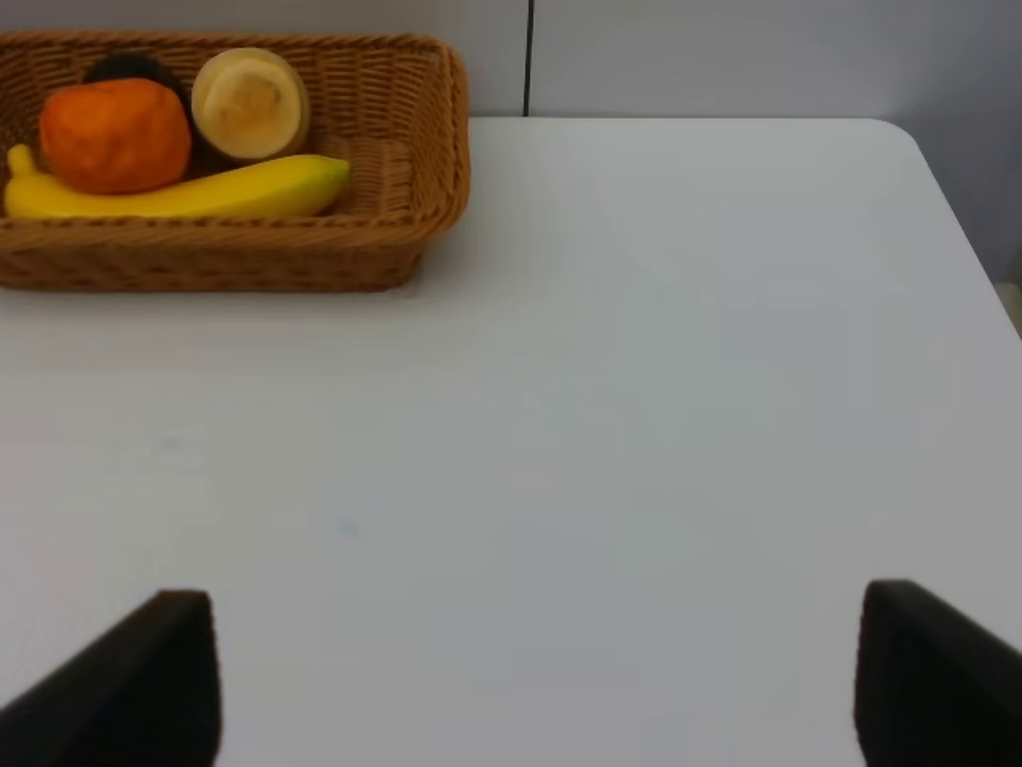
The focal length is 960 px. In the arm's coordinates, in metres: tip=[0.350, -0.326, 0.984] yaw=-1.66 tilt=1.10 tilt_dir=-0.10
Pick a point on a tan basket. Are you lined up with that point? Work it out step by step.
Tan basket: at (206, 258)
Going straight down, the gripper lands: below the picture
Error right in the picture ≈ -0.156 m
Error up in the picture ≈ 0.329 m
Picture right, in the arm's axes = (cos(yaw), sin(yaw)) = (cos(-1.66), sin(-1.66)) = (-0.089, -0.996)
Picture up, in the arm's axes = (-sin(yaw), cos(yaw)) = (0.996, -0.089)
Move = error right × picture right + error up × picture up = -0.156 × (-0.089, -0.996) + 0.329 × (0.996, -0.089) = (0.342, 0.126) m
New position = tip + move = (0.350, -0.326) + (0.342, 0.126) = (0.692, -0.200) m
Distance to move = √(0.342² + 0.126²) = 0.364 m
Lined up (within 0.02 m)? 0.364 ≥ 0.02, so no
